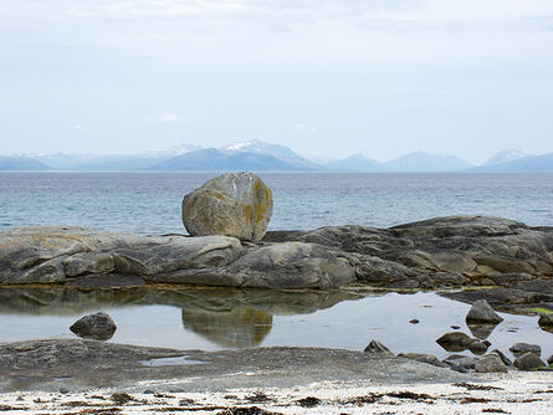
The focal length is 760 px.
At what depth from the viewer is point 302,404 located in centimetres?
1044

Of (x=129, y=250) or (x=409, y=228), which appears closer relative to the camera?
(x=129, y=250)

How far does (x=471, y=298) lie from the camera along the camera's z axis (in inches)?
949

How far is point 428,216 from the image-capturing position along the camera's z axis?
7171 centimetres

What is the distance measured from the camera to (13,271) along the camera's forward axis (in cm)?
2580

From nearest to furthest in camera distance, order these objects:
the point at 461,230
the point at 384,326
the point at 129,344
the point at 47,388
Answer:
the point at 47,388
the point at 129,344
the point at 384,326
the point at 461,230

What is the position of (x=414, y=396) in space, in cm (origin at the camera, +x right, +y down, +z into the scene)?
(196, 270, 1102)

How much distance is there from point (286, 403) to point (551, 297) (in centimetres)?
1545

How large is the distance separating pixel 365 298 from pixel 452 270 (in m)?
6.37

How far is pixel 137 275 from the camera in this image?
87.4 feet

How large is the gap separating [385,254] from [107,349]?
17.9 meters

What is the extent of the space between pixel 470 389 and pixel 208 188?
21.7 m

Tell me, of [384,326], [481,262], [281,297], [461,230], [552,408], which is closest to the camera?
[552,408]

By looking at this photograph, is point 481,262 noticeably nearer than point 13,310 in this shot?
No

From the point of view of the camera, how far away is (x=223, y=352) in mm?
15130

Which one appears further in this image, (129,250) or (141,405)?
(129,250)

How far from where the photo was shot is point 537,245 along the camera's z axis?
1294 inches

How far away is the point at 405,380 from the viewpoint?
12873 mm

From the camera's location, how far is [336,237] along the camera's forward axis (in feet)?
110

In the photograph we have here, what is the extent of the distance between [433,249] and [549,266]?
4.59 metres

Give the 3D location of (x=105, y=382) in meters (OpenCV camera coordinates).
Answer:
(-2.85, 2.90, 12.51)

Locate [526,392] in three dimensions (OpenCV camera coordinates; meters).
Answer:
(3.67, 2.72, 11.48)

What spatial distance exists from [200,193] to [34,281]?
8918mm
